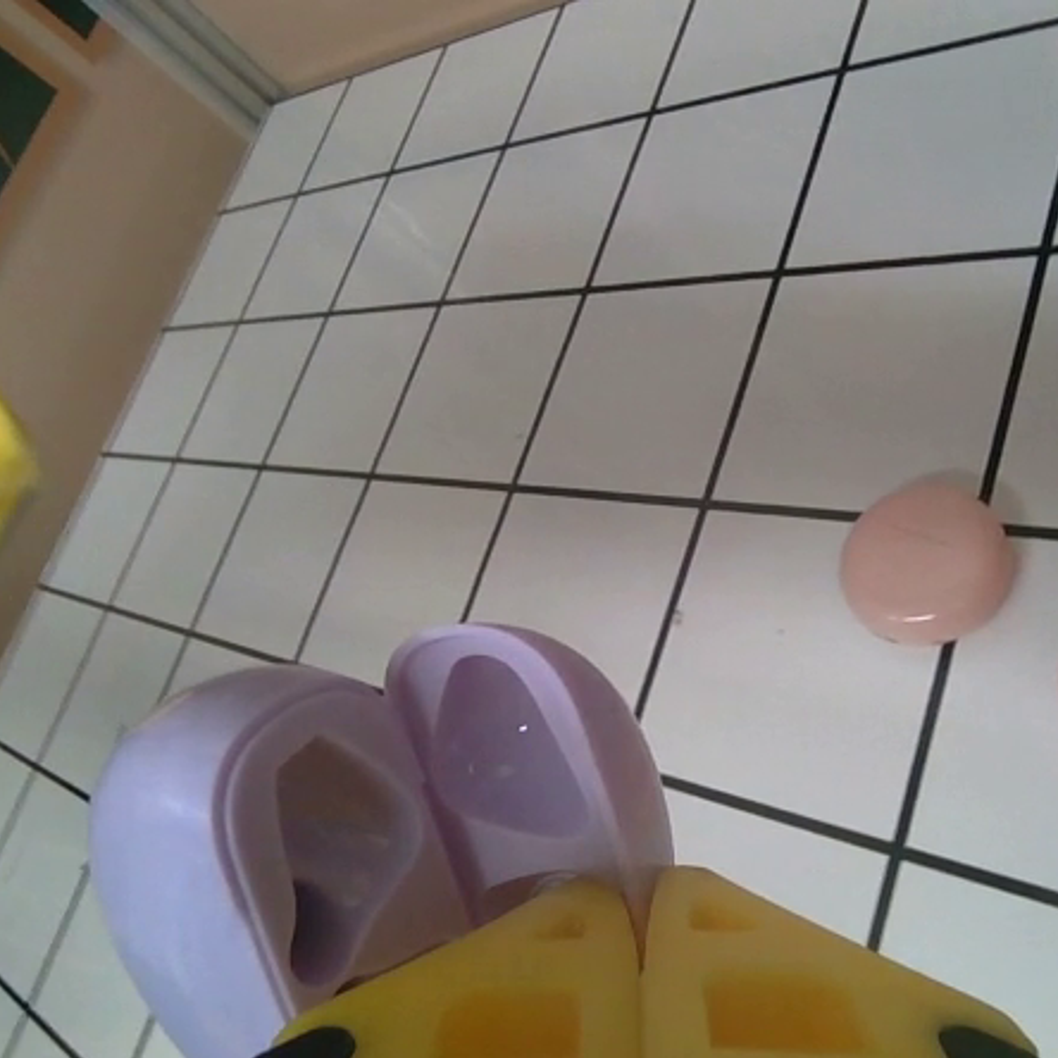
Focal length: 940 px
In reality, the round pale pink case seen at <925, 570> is 4.8 cm wide.
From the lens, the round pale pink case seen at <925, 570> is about 27.1 cm away.
